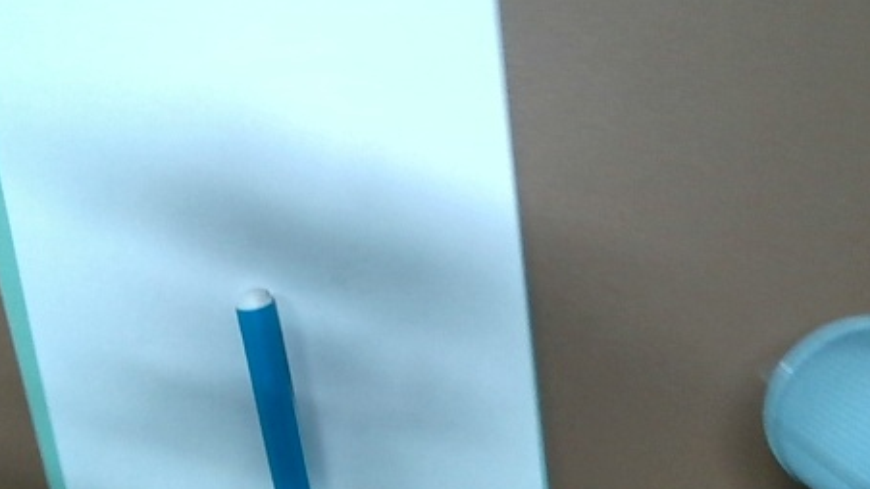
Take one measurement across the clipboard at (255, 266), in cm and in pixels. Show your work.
Actual size ≈ 22.1 cm
Edges: (4, 300), (518, 232)
Size in pixels = sqrt((518 - 4)^2 + (300 - 232)^2) = 518 px
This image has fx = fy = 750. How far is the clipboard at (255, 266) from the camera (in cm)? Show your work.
Depth = focal length * actual size / size in pixels = 750 * 22.1 / 518 = 32.0 cm
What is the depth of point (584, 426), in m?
0.327
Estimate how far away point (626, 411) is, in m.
0.326
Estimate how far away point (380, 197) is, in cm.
30.9
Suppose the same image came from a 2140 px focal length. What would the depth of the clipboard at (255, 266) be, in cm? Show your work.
Depth = focal length * actual size / size in pixels = 2140 * 22.1 / 518 = 91.3 cm
